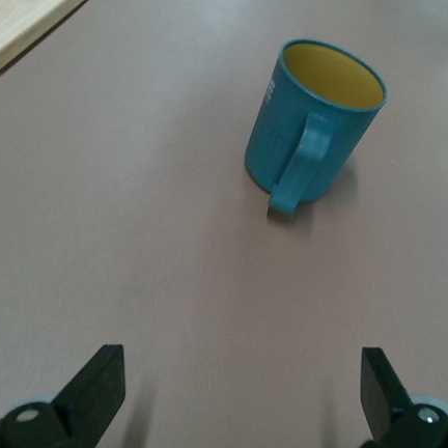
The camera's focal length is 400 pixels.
Input: Which way to the wooden cutting board at x=7, y=3 from the tool tip, left or right?
Output: Left.
Input: How far must the fingertips go to be at the dark teal cup at x=315, y=134? A rough figure will do.
Output: ~14 centimeters.
Input: Check the wrist cam and decide if the hand goes up or down to aim at the wooden cutting board at x=7, y=3.
Output: Up.
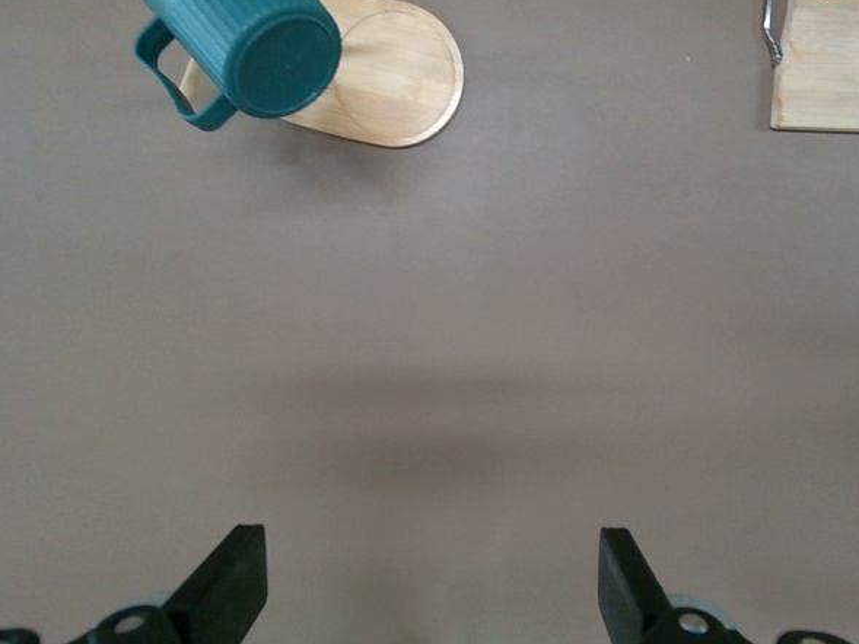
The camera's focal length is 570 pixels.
Input: Which way to the cup at x=250, y=44 from the tool tip, left or right?
Output: Left.
Input: Check the wrist cam and decide if the hand goes up or down to aim at the cup at x=250, y=44.
Output: Up.
